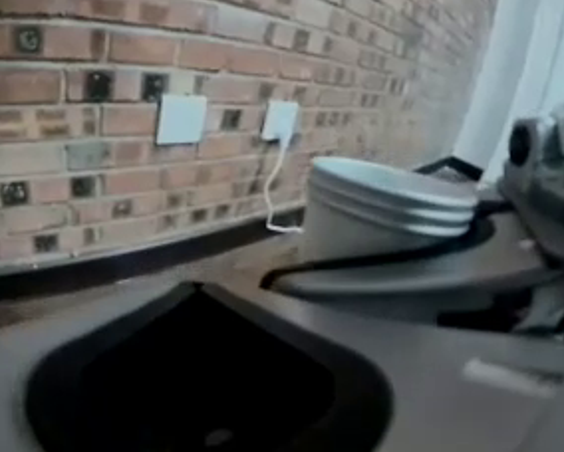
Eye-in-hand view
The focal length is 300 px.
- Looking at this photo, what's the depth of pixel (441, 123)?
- 1.548 meters
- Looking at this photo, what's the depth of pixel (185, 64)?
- 0.395 meters
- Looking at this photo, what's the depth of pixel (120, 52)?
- 0.312 meters
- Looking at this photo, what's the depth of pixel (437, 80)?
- 1.213 meters
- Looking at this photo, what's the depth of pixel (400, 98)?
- 1.005 meters
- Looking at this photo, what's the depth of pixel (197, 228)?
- 0.648 meters
